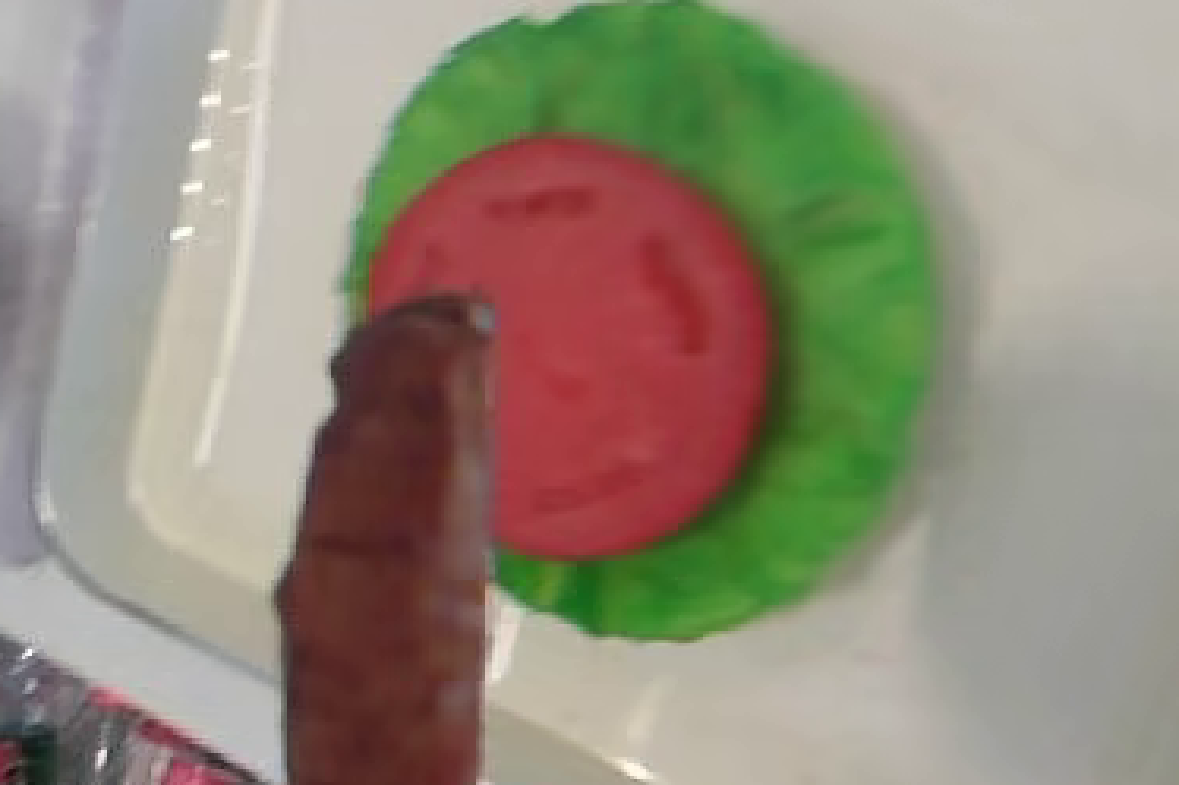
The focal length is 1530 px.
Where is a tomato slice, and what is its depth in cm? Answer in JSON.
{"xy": [622, 285], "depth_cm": 28.2}
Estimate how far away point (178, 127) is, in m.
0.356
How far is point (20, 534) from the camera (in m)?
0.388
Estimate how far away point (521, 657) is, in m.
0.334
